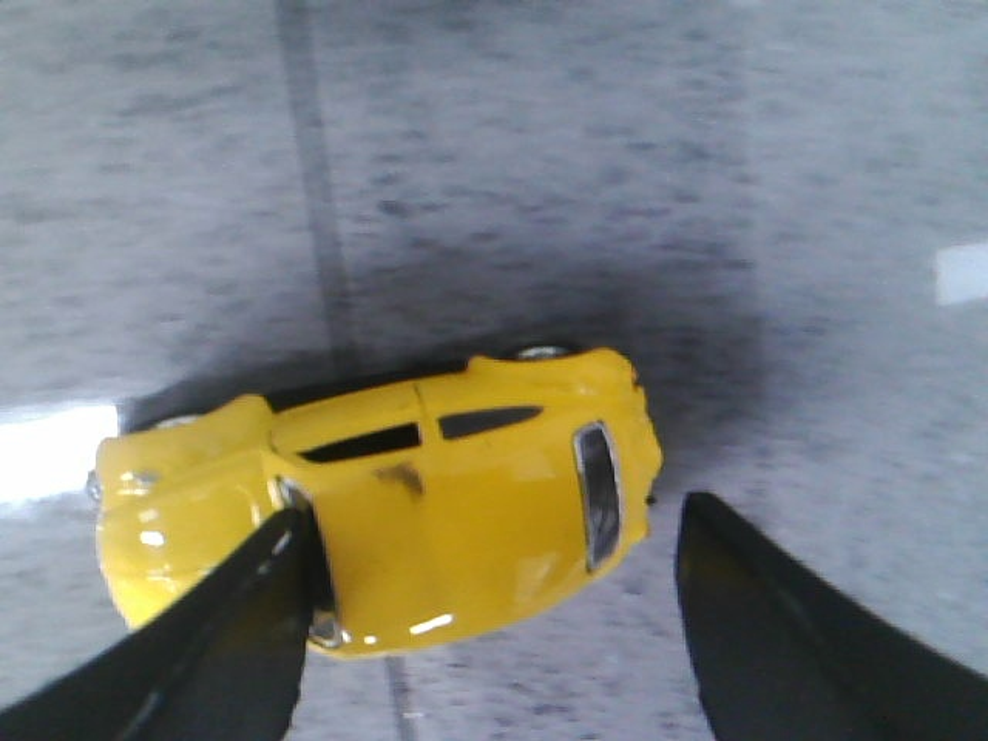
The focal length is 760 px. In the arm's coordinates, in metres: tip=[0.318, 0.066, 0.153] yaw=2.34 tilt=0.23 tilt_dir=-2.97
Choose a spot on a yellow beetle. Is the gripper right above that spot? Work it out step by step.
Yellow beetle: pixel (386, 500)
Spot straight below the gripper: (508, 561)
Offset right in the picture ≈ -0.019 m
Offset up in the picture ≈ 0.011 m
Picture right, in the arm's axes = (cos(yaw), sin(yaw)) = (cos(2.34), sin(2.34)) = (-0.696, 0.718)
Picture up, in the arm's axes = (-sin(yaw), cos(yaw)) = (-0.718, -0.696)
Move = offset right × picture right + offset up × picture up = -0.019 × (-0.696, 0.718) + 0.011 × (-0.718, -0.696) = (0.005, -0.021) m
Target = tip + move = (0.318, 0.066) + (0.005, -0.021) = (0.323, 0.045) m
Length of the move = √(0.005² + (-0.021)²) = 0.022 m
Lined up (within 0.02 m)? 0.022 ≥ 0.02, so no
